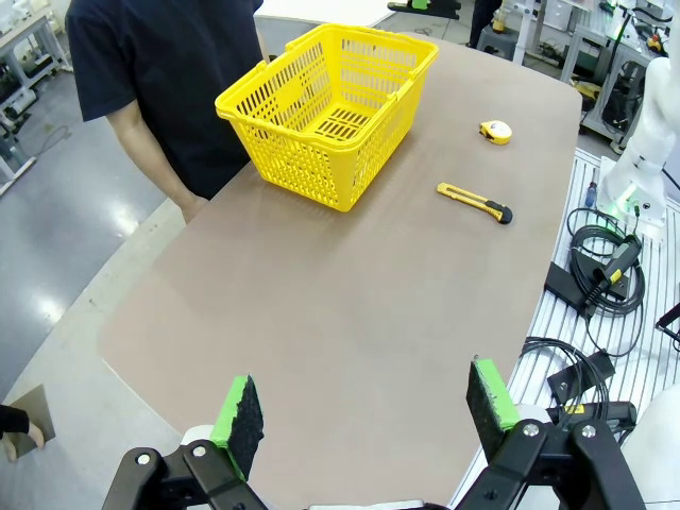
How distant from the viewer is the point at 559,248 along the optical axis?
768 millimetres

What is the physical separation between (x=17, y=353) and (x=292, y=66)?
198.0 centimetres

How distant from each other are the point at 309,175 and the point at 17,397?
6.075 ft

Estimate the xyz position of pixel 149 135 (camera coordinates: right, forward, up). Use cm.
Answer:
(-39.9, 72.0, 25.9)

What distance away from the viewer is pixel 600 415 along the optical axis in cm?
53.1

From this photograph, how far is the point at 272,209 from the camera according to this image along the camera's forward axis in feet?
2.200

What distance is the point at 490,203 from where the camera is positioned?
0.642m

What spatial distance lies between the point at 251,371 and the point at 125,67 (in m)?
0.597

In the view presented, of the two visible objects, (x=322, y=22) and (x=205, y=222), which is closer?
(x=205, y=222)

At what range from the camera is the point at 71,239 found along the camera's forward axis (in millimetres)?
1867

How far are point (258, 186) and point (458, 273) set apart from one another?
0.391 meters

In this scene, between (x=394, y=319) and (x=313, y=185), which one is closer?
(x=394, y=319)

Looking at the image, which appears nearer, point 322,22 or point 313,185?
point 313,185

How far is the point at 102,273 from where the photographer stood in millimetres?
1664

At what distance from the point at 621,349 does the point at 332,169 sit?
26.40 inches

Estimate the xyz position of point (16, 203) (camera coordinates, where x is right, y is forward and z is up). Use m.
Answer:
(-2.369, 2.106, 0.400)

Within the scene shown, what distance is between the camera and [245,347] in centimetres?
53.7

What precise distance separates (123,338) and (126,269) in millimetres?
1305

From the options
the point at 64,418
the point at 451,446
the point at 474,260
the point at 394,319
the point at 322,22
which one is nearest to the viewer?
the point at 451,446

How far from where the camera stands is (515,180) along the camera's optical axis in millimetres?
686

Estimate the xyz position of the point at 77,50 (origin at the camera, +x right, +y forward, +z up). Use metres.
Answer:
(-0.475, 0.511, 0.377)

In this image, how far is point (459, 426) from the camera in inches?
18.09

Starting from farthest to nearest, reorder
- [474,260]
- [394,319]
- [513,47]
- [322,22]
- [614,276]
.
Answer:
[513,47] > [322,22] > [614,276] > [474,260] > [394,319]
